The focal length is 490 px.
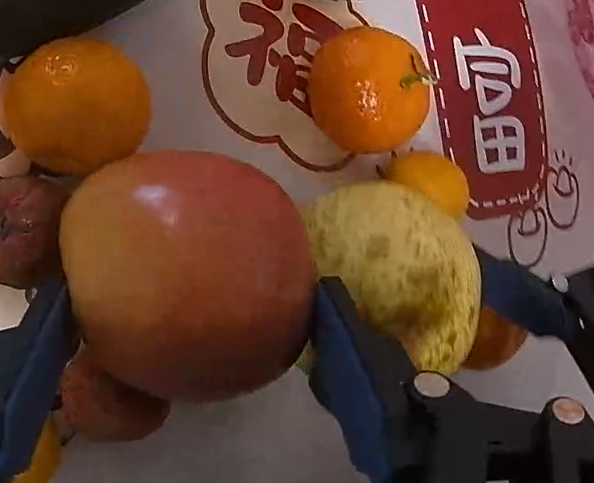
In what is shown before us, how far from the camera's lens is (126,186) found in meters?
0.103

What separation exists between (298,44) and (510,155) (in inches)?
5.21

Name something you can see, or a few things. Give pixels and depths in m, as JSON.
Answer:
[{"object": "red apple", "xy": [184, 273], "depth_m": 0.100}]

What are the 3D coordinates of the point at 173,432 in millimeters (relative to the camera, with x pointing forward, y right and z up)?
(164, -41, -69)

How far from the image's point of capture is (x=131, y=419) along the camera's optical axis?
0.130 m

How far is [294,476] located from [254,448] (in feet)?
0.087

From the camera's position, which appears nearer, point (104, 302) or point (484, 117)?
point (104, 302)

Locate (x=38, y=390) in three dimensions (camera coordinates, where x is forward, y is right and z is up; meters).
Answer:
(0.084, -0.048, -0.031)

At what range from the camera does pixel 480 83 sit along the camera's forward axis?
22.6 centimetres

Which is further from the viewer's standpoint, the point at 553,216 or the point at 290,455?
the point at 553,216

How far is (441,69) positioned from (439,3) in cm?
3.4

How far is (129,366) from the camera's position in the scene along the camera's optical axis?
0.106 m

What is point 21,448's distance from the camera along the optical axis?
71 millimetres

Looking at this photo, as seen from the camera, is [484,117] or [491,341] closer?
[491,341]

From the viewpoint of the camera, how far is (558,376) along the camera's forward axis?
282mm

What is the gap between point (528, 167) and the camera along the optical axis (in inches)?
9.75

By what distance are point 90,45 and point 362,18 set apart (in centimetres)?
12.1

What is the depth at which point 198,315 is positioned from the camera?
0.334 ft
